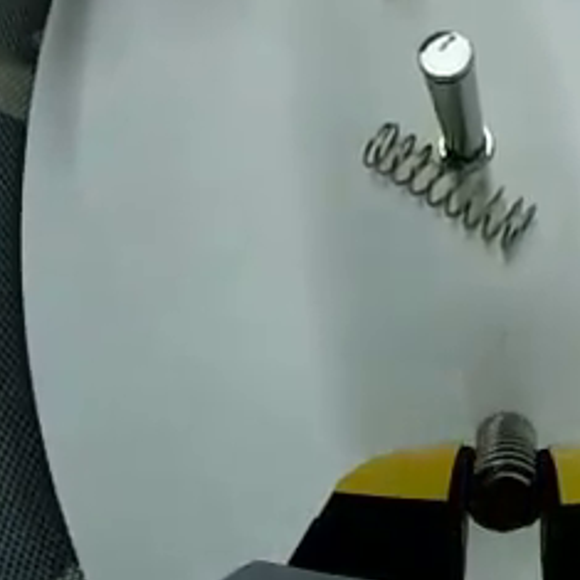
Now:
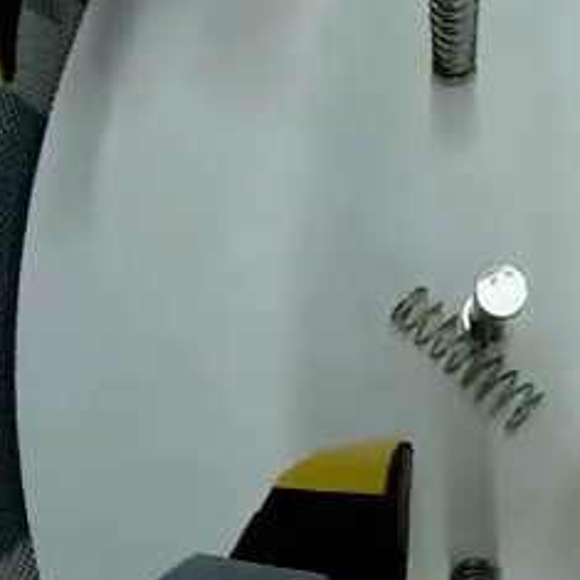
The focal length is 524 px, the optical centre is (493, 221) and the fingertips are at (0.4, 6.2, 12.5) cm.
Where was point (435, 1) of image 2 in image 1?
out of view
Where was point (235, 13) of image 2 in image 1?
out of view
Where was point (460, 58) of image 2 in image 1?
out of view
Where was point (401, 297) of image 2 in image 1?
[370, 138]
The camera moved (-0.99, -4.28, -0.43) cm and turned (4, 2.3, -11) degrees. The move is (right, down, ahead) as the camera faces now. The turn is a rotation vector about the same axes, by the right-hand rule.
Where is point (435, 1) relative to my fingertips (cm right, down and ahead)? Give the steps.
Match in image 1: out of view, so can't triangulate
Estimated depth ≈ 14.8 cm
Right of the camera ≈ -1.8 cm
Down from the camera ≈ -6.7 cm
From the fingertips = (right, down, depth) − fingertips = (-1.8, -6.7, 14.8) − (0.4, 6.2, 12.5) = (-2.2, -12.9, 2.3) cm
Would closing now pinch that exact spot? no
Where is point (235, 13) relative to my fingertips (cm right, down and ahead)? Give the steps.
Match in image 1: out of view, so can't triangulate
Estimated depth ≈ 19.3 cm
Right of the camera ≈ -11.1 cm
Down from the camera ≈ -8.9 cm
From the fingertips = (right, down, depth) − fingertips = (-11.1, -8.9, 19.3) − (0.4, 6.2, 12.5) = (-11.5, -15.1, 6.8) cm
Would closing now pinch that exact spot? no
